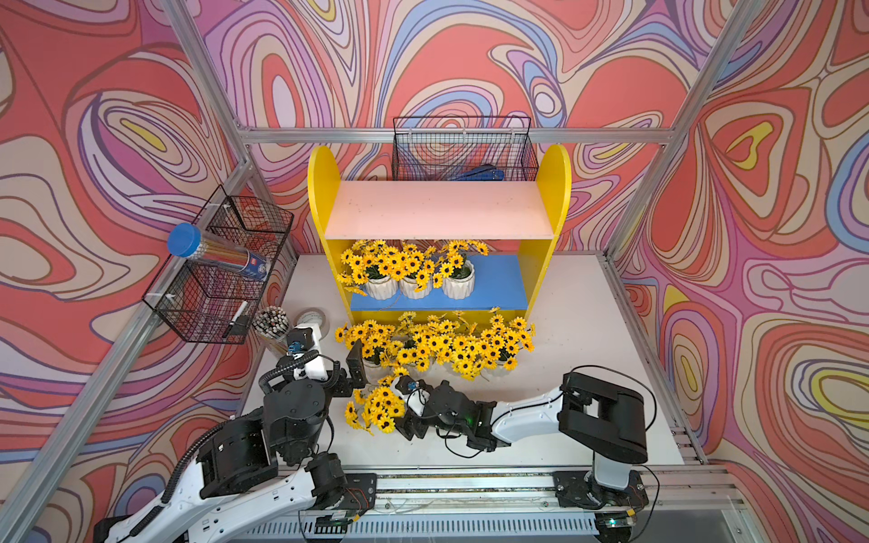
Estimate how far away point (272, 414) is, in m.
0.41
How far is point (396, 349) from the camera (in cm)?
83.8
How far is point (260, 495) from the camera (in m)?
0.59
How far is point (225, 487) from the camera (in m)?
0.40
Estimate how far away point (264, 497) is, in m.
0.59
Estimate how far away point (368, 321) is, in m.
0.84
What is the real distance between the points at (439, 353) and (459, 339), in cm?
6.3
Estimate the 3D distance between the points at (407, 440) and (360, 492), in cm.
15.6
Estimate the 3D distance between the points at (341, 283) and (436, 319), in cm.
27.1
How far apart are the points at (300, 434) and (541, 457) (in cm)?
60.5
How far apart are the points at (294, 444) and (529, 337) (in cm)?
57.6
